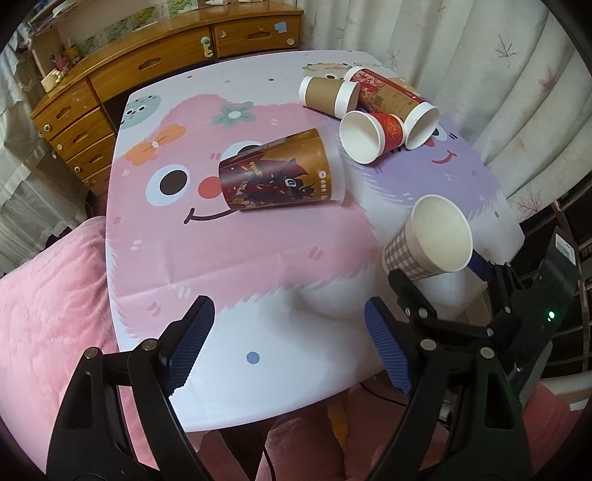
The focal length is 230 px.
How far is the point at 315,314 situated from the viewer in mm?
298

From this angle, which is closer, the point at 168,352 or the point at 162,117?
the point at 168,352

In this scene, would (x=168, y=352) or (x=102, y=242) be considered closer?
(x=168, y=352)

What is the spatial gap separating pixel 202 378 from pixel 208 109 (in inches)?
21.32

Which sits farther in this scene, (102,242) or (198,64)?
(198,64)

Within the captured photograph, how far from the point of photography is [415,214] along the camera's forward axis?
0.243m

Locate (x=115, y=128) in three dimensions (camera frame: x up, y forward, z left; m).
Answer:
(0.644, 0.952, 1.057)

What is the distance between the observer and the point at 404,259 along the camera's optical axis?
24.6cm

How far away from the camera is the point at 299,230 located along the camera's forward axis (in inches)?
13.62

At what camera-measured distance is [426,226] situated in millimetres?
267

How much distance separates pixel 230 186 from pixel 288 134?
210mm

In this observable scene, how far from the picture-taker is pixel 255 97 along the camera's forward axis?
1.567 ft

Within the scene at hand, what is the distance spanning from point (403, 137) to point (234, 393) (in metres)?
0.508

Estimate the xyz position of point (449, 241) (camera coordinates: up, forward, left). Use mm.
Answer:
(-8, 245, -207)

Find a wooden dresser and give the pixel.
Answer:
(111, 81)

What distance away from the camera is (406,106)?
35.4cm

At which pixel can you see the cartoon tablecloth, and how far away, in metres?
(222, 252), 0.325 metres

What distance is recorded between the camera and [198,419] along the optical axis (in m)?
0.221

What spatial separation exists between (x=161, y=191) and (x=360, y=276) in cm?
36.9
